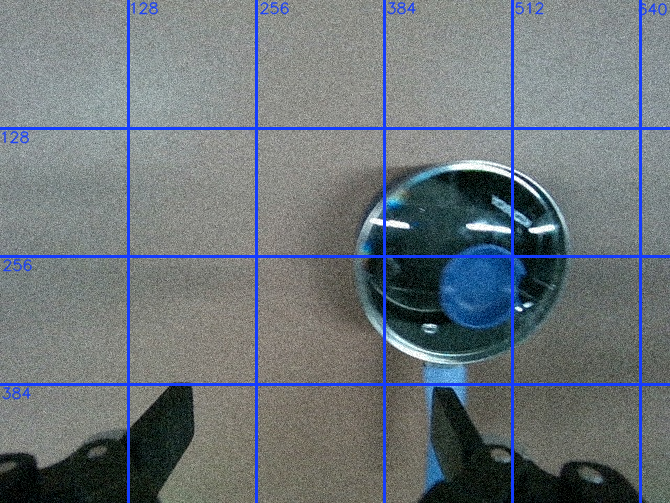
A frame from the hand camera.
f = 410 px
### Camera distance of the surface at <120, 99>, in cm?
37.0cm

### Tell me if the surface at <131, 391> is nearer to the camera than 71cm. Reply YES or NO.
YES

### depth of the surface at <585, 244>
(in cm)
40.7cm

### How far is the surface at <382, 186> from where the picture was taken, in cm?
39.2cm

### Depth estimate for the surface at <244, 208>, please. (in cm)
39.7cm

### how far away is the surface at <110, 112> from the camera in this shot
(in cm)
37.3cm

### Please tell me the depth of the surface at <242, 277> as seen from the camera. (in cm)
41.5cm

